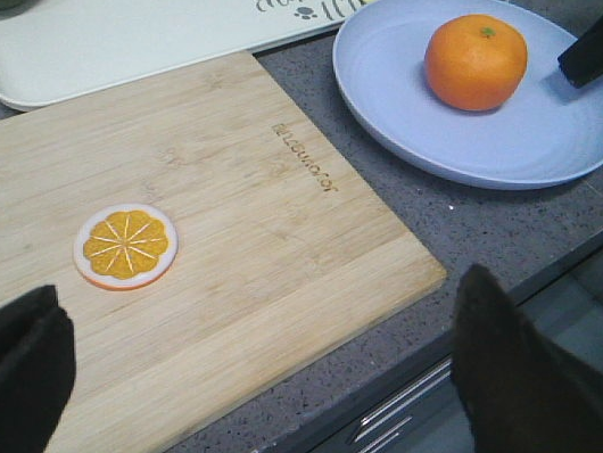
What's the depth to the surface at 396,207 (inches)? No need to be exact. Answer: About 15 inches
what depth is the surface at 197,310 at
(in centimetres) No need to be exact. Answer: About 30 centimetres
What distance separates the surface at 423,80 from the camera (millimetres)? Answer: About 454 millimetres
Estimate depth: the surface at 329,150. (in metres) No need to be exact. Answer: About 0.38 metres
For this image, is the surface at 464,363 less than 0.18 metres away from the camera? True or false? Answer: True
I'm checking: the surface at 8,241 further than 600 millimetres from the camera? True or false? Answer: False
